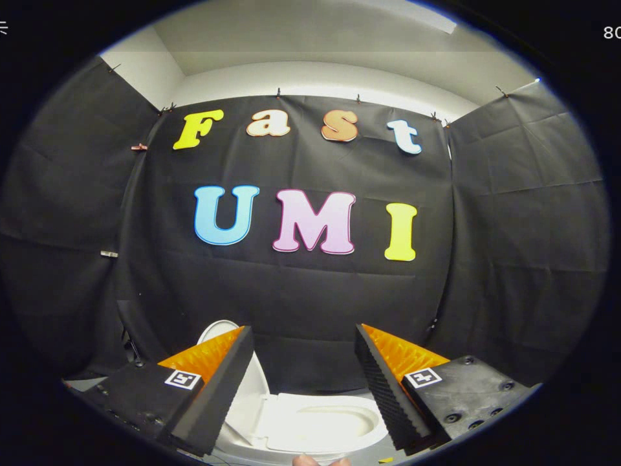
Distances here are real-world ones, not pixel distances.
the point at (422,259) → the point at (283,279) length	0.70 meters
farther one between the point at (337,103) and the point at (376,300)	The point at (337,103)
the point at (283,279) z-depth	0.93 meters
lens-to-point at (374,270) distance	0.94 meters
depth at the point at (314,250)	0.95 meters
